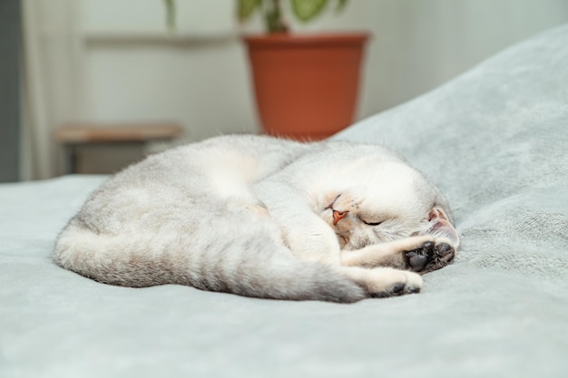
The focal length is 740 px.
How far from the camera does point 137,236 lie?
128 cm

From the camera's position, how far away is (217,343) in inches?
35.8

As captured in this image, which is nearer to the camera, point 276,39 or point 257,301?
point 257,301

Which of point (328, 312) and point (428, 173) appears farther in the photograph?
point (428, 173)

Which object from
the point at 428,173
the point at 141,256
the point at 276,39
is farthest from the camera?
the point at 276,39

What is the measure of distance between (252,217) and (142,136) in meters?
2.72

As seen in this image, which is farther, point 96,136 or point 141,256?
point 96,136

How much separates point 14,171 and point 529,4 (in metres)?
2.48

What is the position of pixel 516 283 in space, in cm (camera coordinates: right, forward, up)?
(36, 114, -14)

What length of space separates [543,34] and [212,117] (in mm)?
2759

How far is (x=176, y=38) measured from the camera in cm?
440

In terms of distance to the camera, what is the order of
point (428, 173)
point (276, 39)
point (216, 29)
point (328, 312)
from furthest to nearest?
point (216, 29) → point (276, 39) → point (428, 173) → point (328, 312)

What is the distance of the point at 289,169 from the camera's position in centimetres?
160

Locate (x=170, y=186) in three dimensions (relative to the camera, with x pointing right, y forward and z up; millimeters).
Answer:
(-215, 1405, 5)

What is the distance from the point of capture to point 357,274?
1.16 metres

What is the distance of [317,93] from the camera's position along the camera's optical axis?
3.85m

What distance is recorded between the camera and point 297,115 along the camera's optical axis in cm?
387

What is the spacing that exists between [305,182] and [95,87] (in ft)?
10.3

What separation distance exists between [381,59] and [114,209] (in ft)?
11.1

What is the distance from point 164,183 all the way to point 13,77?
2.50 m

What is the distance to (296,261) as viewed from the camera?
3.64ft

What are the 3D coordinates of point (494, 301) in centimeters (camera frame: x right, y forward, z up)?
(29, 104, -16)

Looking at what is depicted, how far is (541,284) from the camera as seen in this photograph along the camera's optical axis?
1.17 metres
